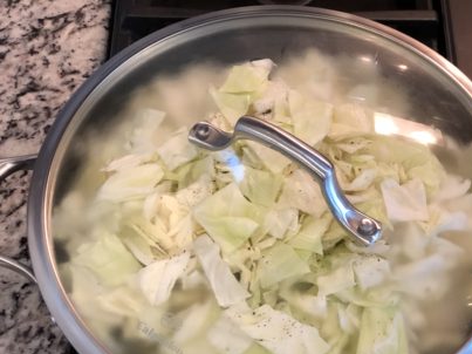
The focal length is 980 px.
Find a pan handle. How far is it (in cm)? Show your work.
Pixel: (299, 156)
Opposite edges: (198, 123), (381, 226)
Size in pixels = sqrt((381 - 198)**2 + (226 - 123)**2) = 210 px
True size ~ 12.1 cm
Depth = focal length * true size / size in pixels = 980 * 12.1 / 210 = 56.5 cm
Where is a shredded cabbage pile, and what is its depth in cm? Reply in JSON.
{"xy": [275, 250], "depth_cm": 59.6}
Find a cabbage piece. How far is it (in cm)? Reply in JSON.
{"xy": [281, 334], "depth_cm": 57.9}
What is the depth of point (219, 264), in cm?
59.3
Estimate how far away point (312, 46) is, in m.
0.703
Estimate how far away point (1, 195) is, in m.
0.727
